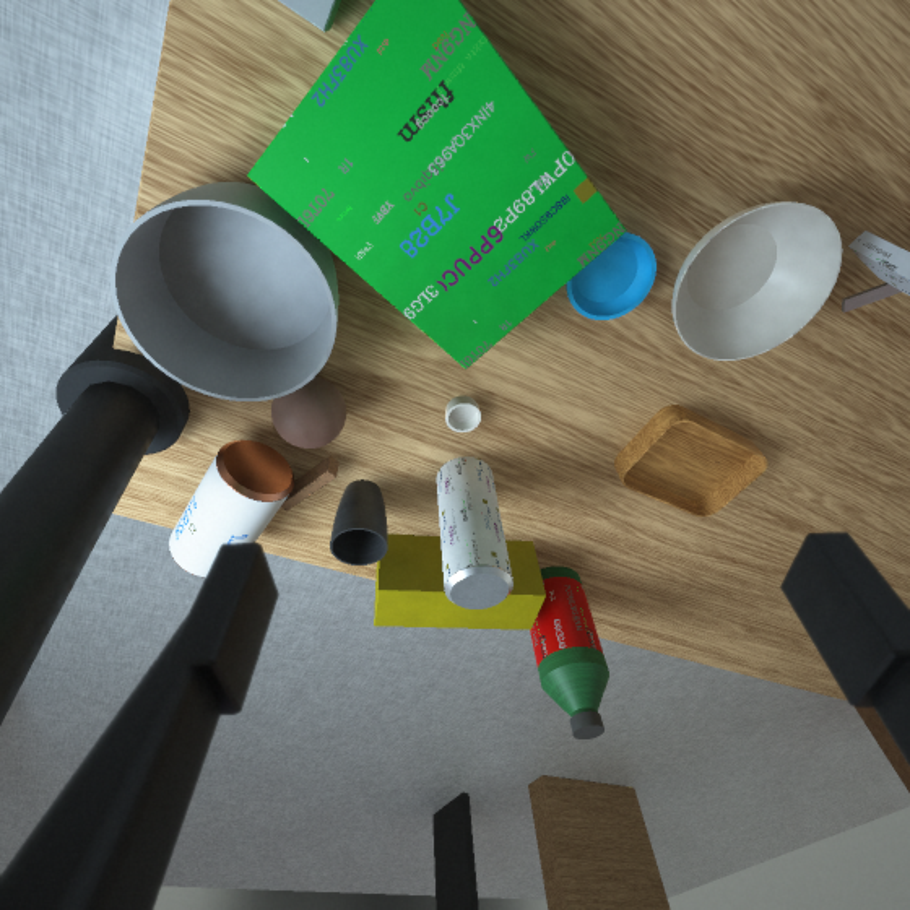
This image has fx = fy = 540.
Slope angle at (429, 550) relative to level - 90°
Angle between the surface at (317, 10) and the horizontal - 0°
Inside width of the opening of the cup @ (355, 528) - 4.6 centimetres
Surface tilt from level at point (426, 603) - 0°
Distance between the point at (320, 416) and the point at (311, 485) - 10.1 centimetres
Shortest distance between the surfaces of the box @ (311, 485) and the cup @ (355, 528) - 2.2 centimetres
